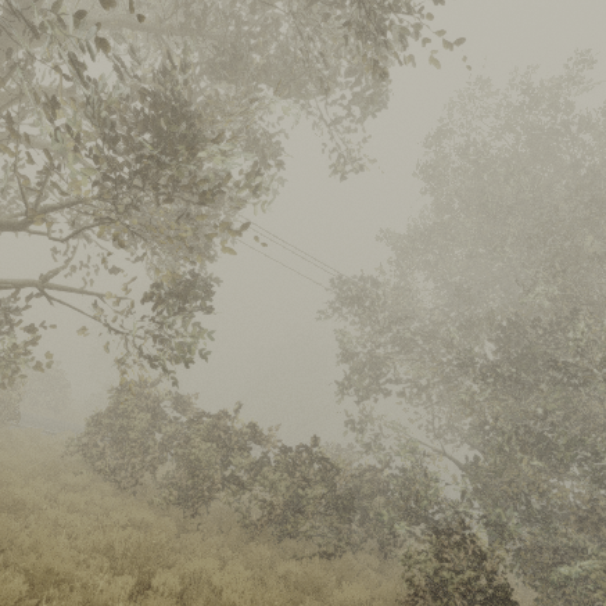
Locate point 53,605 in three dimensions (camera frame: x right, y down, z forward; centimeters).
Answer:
(-299, 363, 491)

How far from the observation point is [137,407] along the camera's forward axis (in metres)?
12.6

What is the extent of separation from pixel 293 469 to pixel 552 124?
12228 millimetres

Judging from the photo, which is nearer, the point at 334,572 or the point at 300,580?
the point at 300,580

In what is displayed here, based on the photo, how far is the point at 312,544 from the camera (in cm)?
1215

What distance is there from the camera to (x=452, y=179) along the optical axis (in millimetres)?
16723

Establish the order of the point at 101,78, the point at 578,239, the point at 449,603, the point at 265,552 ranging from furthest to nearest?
the point at 578,239 → the point at 265,552 → the point at 449,603 → the point at 101,78

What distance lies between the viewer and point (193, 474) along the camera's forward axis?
433 inches

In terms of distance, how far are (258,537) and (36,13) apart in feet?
36.4

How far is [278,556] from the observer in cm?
996

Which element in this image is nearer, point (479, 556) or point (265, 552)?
point (479, 556)

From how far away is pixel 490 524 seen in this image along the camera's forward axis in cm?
977

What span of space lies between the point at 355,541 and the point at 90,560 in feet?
28.1

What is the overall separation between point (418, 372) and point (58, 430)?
695 inches

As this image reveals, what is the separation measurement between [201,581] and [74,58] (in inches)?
307

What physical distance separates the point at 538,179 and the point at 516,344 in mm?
4568

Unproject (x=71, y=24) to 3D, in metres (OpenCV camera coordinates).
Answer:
(-2.18, -2.60, 4.10)

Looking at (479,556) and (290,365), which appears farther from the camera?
(290,365)

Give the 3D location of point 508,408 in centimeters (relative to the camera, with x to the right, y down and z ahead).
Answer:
(490, 259, 1109)

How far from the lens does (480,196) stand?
13.8m

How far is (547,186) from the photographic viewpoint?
13.9m

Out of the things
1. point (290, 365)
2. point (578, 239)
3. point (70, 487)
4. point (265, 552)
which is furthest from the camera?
point (290, 365)
